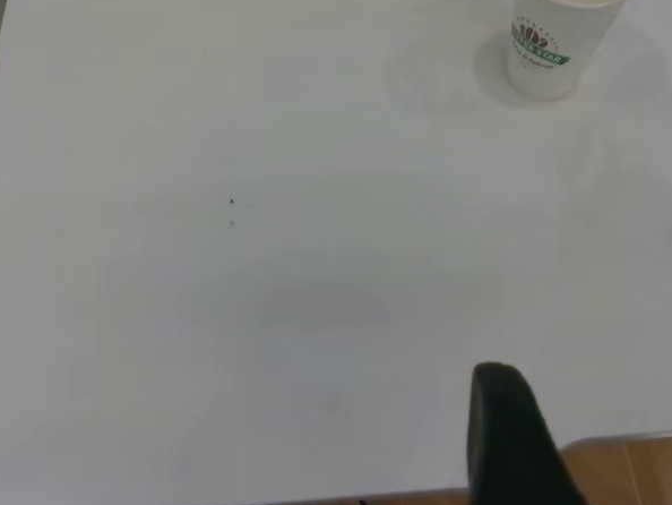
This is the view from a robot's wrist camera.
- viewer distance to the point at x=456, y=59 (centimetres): 62.3
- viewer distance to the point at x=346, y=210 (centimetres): 55.9
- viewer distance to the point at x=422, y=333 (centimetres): 51.2
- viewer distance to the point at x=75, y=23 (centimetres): 65.1
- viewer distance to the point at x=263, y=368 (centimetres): 50.3
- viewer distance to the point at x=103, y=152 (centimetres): 58.8
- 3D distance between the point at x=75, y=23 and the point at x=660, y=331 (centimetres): 56.7
